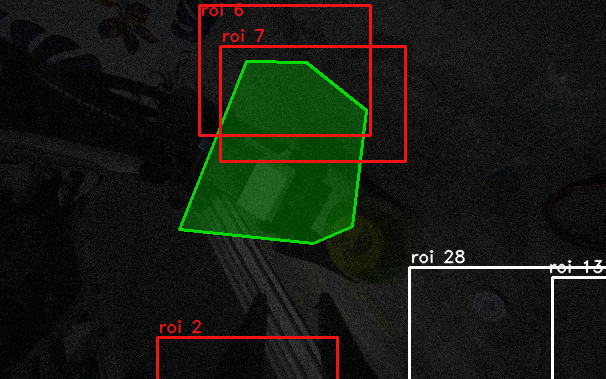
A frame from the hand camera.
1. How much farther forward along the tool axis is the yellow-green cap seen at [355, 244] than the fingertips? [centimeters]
2.5 cm
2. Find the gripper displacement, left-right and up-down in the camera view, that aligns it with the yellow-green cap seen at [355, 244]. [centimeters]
right 3.2 cm, then up 1.2 cm
